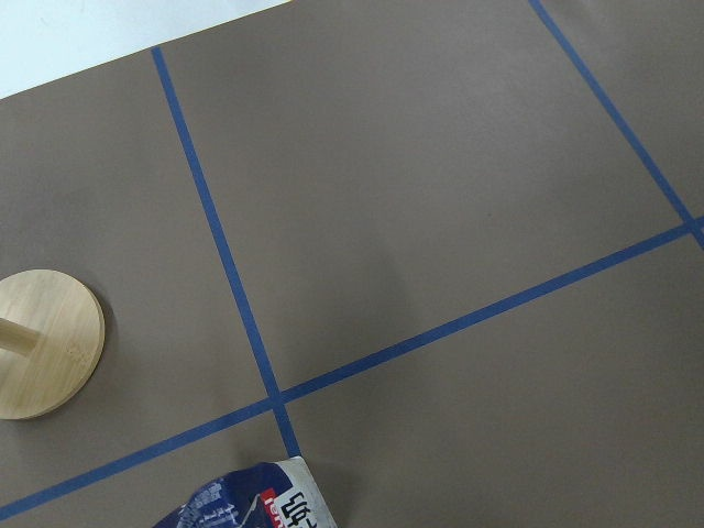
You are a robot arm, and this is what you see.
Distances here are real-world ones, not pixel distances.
[INFO] point (x=679, y=459)–point (x=327, y=453) distance: 272mm
[INFO] depth at point (x=189, y=310): 446mm
[INFO] point (x=679, y=459) depth (from camera): 393mm
[INFO] point (x=135, y=414) depth estimate: 419mm
[INFO] Euclidean point (x=314, y=182)–point (x=135, y=414): 254mm
